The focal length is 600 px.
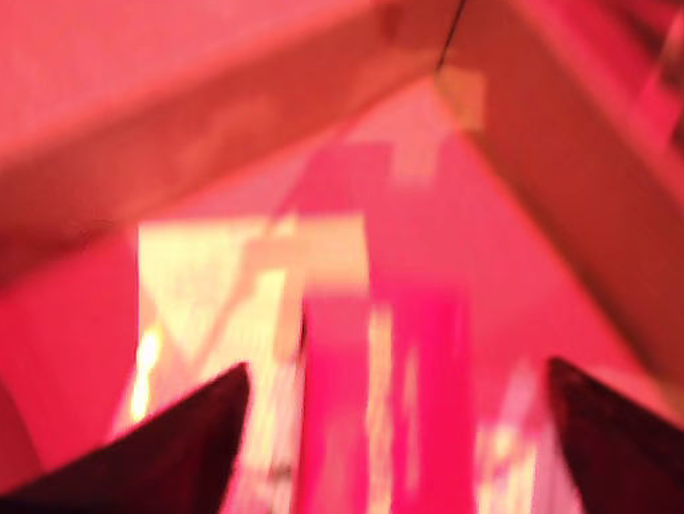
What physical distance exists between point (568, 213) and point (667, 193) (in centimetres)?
4.8

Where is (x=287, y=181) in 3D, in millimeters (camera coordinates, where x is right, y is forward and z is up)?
(-22, 244, 31)

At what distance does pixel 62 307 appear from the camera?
21.5 centimetres

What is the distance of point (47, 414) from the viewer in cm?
20.3

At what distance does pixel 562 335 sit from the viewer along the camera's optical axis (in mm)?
230

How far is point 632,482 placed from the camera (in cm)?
9.0

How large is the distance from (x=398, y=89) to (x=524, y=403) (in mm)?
139

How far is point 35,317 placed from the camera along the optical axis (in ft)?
0.70

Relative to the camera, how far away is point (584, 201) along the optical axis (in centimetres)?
22.4

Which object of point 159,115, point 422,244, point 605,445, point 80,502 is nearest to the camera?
point 80,502

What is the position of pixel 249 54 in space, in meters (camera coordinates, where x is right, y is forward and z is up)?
(-0.029, 0.194, 0.065)

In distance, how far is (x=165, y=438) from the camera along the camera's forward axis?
0.315 feet

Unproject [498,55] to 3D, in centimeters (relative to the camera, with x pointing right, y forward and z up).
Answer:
(6.1, 23.0, 7.8)

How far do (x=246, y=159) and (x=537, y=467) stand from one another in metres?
0.15

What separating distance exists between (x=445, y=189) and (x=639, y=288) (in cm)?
8.4

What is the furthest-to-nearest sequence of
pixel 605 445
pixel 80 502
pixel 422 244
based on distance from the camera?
pixel 422 244 → pixel 605 445 → pixel 80 502

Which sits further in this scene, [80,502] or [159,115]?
[159,115]

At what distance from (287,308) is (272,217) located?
0.123ft

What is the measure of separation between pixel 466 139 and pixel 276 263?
3.92 inches

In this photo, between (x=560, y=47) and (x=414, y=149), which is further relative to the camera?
(x=414, y=149)

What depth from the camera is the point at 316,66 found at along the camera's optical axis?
21.5 cm

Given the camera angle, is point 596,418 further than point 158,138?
No

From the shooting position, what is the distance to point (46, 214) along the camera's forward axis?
0.639 feet
